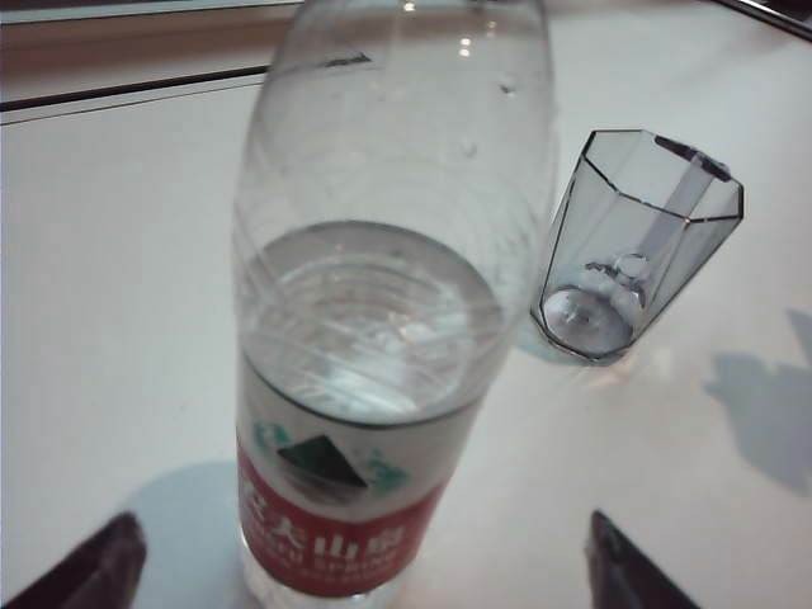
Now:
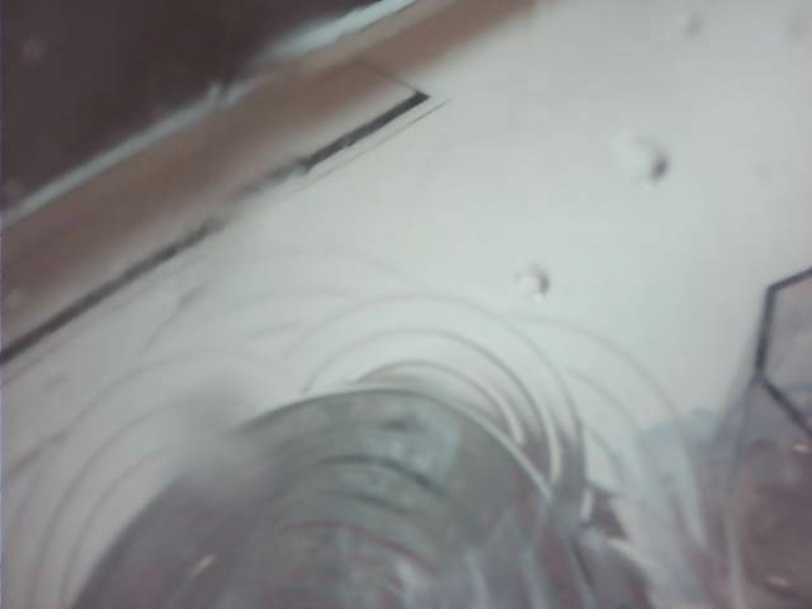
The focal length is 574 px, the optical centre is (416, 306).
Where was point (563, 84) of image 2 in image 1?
[470, 85]
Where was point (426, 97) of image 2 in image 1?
[368, 59]
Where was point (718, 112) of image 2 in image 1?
[567, 129]
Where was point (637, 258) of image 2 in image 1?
[504, 187]
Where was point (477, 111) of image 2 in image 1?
[406, 80]
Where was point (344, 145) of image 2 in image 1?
[297, 68]
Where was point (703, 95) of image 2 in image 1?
[559, 119]
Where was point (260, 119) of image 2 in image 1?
[225, 31]
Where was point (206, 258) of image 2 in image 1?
[168, 103]
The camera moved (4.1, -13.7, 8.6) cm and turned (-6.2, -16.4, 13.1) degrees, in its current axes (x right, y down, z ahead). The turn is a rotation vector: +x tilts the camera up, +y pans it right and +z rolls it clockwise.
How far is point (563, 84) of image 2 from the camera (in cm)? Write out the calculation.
In image 1: (470, 85)
Lens distortion: small
With the camera's turn undone = (470, 85) rotated by (6.2, 16.4, -13.1) degrees = (584, -33)
Shift in y = -33 − 84 = -117 px
Pixels from centre = -33 − 306 = -339 px
Depth = (focal length × move down − pixels from centre × move ahead) / shift = (574 × (-13.7) − (-339) × 8.6) / (-117) = (-7863.8 − (-2915.4)) / (-117) = -4948.4 / (-117) = 42.3 cm
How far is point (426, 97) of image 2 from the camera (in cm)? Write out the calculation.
In image 1: (368, 59)
Lens distortion: small
With the camera's turn undone = (368, 59) rotated by (6.2, 16.4, -13.1) degrees = (468, -20)
Shift in y = -20 − 97 = -117 px
Pixels from centre = -20 − 306 = -326 px
Depth = (focal length × move down − pixels from centre × move ahead) / shift = (574 × (-13.7) − (-326) × 8.6) / (-117) = (-7863.8 − (-2803.6)) / (-117) = -5060.2 / (-117) = 43.2 cm
